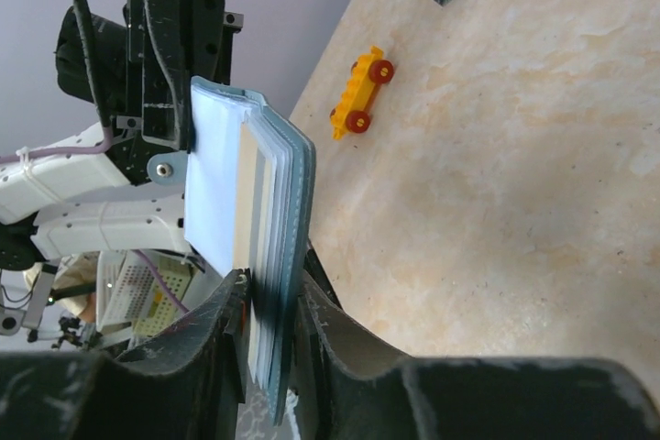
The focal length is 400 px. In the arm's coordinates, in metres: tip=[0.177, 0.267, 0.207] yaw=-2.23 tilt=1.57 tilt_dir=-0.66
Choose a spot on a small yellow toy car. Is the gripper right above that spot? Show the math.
Small yellow toy car: pixel (372, 71)
Going straight down, the gripper lands at: (558, 373)
Offset right in the picture ~ -0.036 m
Offset up in the picture ~ 0.362 m
Picture right, in the arm's axes = (cos(yaw), sin(yaw)) = (cos(-2.23), sin(-2.23)) = (-0.612, -0.790)
Picture up, in the arm's axes = (-sin(yaw), cos(yaw)) = (0.790, -0.612)
Move = offset right * picture right + offset up * picture up = -0.036 * (-0.612, -0.790) + 0.362 * (0.790, -0.612) = (0.308, -0.193) m
Goal = tip + move = (0.177, 0.267) + (0.308, -0.193) = (0.485, 0.074) m
Length of the move = sqrt(0.308**2 + (-0.193)**2) = 0.363 m
Lined up (within 0.02 m)? 0.363 >= 0.02, so no
